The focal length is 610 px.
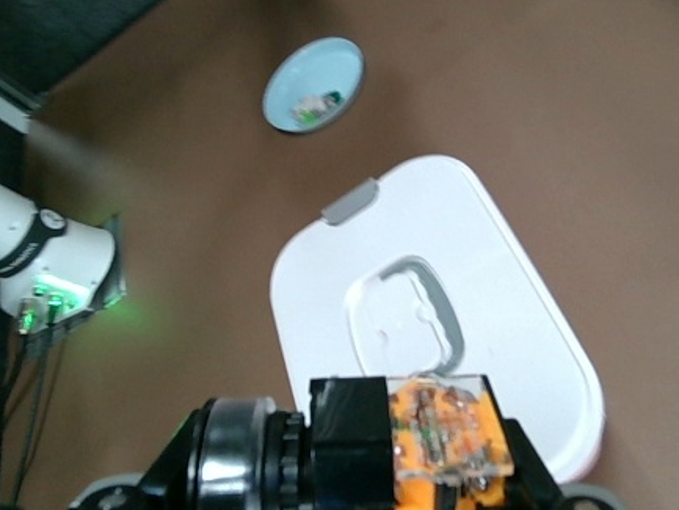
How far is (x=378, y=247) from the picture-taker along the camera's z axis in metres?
0.570

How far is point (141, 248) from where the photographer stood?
3.442 feet

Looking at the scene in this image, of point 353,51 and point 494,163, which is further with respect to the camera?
point 353,51

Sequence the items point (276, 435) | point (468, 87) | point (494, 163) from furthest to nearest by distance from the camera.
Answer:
point (468, 87)
point (494, 163)
point (276, 435)

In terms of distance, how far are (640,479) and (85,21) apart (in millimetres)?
1528

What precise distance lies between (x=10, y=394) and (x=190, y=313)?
14.92 inches

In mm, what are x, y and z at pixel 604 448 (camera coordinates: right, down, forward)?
(239, 174, 535)

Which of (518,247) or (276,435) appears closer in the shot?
(276,435)

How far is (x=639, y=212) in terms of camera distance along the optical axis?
1.991 ft

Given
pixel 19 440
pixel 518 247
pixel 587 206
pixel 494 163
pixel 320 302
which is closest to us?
pixel 518 247

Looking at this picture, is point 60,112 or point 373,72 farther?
point 60,112

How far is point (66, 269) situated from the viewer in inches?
39.84

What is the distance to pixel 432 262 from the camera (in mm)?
533

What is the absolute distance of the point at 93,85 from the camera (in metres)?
1.442

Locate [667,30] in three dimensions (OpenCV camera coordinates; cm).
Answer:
(39.6, -27.2, 68.2)

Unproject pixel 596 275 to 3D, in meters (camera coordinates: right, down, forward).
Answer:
(0.265, 0.021, 0.605)

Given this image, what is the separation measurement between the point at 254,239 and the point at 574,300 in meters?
0.478

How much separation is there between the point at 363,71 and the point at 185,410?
1.835ft

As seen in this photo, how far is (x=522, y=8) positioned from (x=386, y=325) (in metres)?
0.553

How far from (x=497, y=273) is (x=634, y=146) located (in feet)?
0.926

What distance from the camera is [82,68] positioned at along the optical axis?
1516 millimetres

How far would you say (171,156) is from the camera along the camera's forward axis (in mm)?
1127

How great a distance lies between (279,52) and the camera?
109.8cm
